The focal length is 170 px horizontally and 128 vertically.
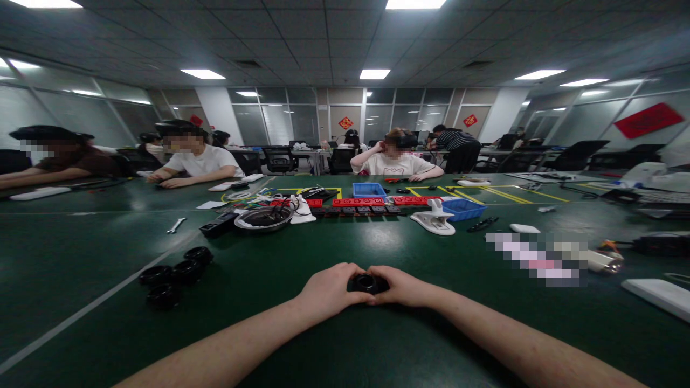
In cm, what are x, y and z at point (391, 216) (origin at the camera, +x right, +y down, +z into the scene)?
(17.7, 9.3, 60.2)

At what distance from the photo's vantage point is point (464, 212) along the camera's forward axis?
560mm

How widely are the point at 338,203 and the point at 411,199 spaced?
28.2 centimetres

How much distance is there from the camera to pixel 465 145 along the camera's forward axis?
2984 millimetres

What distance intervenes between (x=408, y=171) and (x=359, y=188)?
65.2cm

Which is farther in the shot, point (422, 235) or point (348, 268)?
point (422, 235)

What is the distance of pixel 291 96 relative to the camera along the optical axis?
15.692 feet

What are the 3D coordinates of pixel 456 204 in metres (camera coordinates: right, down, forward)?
(0.440, 0.040, 0.649)

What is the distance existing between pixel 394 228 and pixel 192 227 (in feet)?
2.088

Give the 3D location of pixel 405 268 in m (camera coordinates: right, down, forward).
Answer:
(0.140, 0.209, 0.370)

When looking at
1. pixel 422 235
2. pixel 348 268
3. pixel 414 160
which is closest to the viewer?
pixel 348 268

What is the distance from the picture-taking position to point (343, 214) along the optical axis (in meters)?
0.587

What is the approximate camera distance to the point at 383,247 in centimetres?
43.6

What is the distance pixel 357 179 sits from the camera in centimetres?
124.8

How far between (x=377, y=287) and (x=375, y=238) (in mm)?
199

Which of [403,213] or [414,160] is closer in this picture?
[403,213]

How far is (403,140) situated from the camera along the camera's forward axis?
1108 millimetres

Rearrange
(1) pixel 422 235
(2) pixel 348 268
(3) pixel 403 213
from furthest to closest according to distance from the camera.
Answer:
(3) pixel 403 213 > (1) pixel 422 235 > (2) pixel 348 268

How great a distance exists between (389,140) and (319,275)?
1227mm

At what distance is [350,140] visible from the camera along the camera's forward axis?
2348 millimetres

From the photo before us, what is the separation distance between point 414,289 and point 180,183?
4.234ft

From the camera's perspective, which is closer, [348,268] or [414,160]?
[348,268]

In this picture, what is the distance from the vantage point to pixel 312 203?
2.067ft
